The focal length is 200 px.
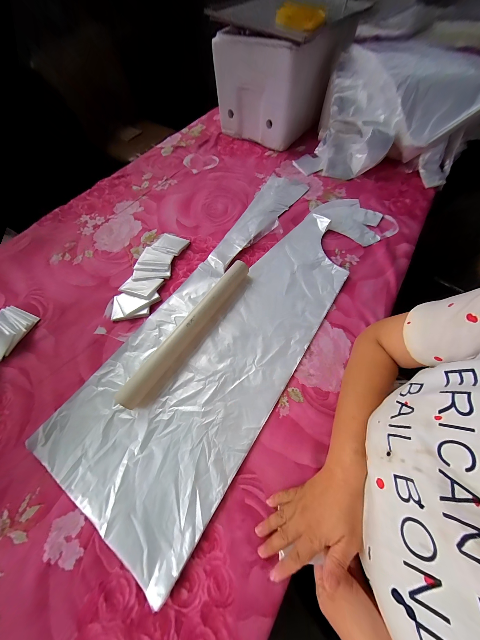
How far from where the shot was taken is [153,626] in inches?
9.85

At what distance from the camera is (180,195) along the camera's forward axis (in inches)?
24.85

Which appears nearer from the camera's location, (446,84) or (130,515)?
(130,515)

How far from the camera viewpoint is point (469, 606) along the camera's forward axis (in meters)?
0.13

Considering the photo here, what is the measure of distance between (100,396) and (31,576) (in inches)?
8.82

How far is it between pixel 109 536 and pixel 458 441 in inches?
16.84

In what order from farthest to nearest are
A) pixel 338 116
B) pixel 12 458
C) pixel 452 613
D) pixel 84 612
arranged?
pixel 338 116, pixel 12 458, pixel 84 612, pixel 452 613

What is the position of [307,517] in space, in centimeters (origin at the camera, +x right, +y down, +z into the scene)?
(8.5, 24.8, 25.6)

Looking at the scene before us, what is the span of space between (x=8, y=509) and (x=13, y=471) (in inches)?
1.92

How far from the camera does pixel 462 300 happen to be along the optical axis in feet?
0.74

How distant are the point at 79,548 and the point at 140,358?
10.65 inches

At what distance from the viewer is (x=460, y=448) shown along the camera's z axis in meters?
0.17

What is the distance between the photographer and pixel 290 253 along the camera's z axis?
1.648ft

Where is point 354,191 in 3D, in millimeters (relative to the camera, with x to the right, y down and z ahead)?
(339, -379, 603)

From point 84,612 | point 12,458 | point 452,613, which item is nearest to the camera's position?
point 452,613

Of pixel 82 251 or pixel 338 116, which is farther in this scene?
pixel 338 116

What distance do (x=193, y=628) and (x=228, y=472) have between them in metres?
0.16

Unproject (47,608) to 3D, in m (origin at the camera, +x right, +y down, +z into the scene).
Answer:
(-0.241, 0.361, 0.255)

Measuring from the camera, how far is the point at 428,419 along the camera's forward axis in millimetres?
191

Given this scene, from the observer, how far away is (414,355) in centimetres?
26.7

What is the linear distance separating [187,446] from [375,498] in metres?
0.26

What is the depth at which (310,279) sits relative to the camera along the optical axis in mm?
468

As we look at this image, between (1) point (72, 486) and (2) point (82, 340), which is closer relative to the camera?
(1) point (72, 486)
